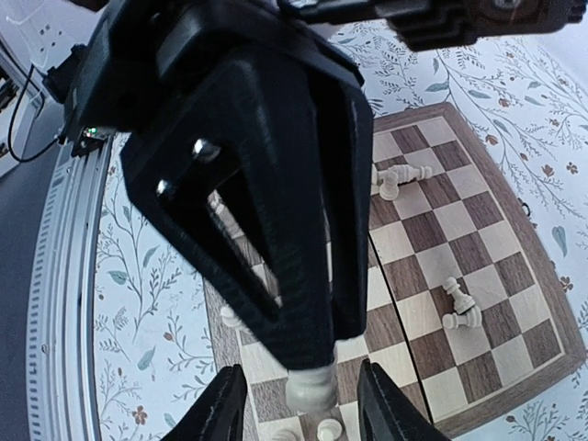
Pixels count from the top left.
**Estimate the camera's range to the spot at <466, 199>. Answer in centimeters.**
It's roughly 24.0 centimeters from the lens.

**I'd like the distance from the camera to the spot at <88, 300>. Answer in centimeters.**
Roughly 29.5 centimeters from the viewpoint.

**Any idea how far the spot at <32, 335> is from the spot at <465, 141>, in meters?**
Around 0.553 meters, point to point.

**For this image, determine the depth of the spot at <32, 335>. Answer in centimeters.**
About 28.5 centimeters.

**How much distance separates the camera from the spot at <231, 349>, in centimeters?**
22.3 centimeters from the camera.

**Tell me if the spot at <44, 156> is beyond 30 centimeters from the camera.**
Yes.

